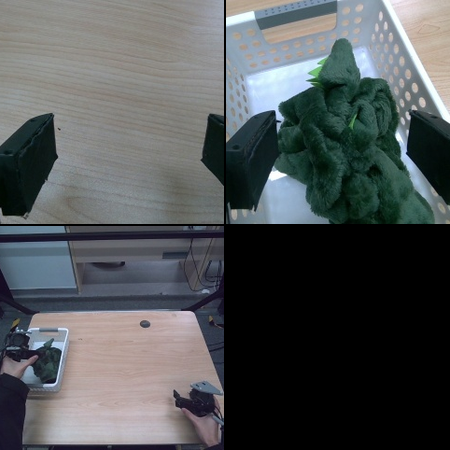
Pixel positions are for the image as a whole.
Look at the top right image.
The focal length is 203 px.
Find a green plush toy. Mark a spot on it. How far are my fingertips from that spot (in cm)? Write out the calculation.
Where the fingertips would meet: pixel (339, 125), depth ≈ 11.4 cm
Green plush toy: pixel (348, 158), depth ≈ 12.4 cm
Ahead = object depth - fingertip depth = 12.4 - 11.4 = 1.0 cm
Right of the fingertips ≈ 0.7 cm
Down from the fingertips ≈ 2.1 cm
Distance = √(ahead² + right² + down²) = √(1.0² + 0.7² + 2.1²) = 2.4 cm
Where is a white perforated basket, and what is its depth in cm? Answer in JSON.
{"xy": [423, 88], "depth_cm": 16.0}
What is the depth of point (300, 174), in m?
0.17
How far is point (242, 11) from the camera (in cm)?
29.4
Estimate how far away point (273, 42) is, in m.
0.22
